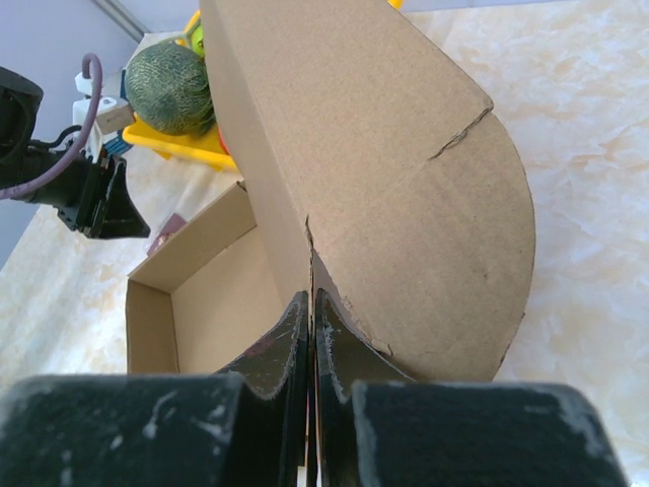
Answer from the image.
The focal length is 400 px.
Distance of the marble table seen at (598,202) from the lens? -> 30.9 cm
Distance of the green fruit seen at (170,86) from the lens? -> 50.6 cm
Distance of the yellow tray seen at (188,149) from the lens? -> 48.9 cm
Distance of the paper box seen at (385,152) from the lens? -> 13.7 cm
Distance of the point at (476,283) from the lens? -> 12.2 cm
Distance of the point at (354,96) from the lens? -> 15.0 cm
